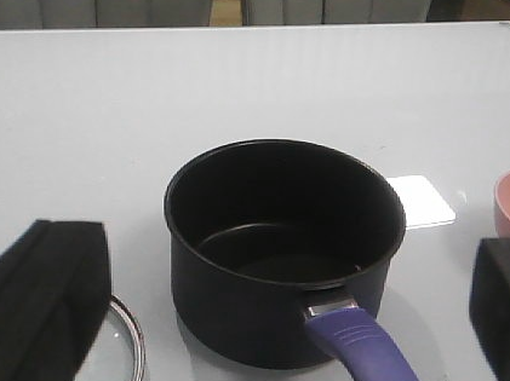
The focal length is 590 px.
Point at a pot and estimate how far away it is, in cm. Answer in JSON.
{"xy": [286, 226], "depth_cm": 52.4}
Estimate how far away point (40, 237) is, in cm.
10.1
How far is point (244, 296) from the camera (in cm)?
36.2
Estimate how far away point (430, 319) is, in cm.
45.2
